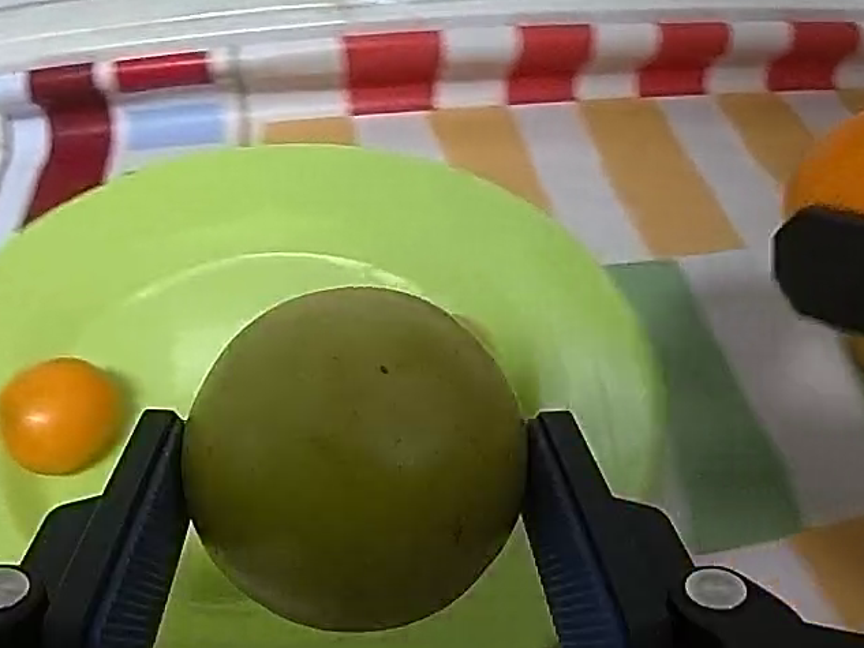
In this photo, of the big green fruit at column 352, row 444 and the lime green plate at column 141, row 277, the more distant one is the lime green plate.
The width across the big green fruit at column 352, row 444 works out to 4.4 cm.
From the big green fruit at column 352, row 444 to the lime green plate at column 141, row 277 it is 19.7 cm.
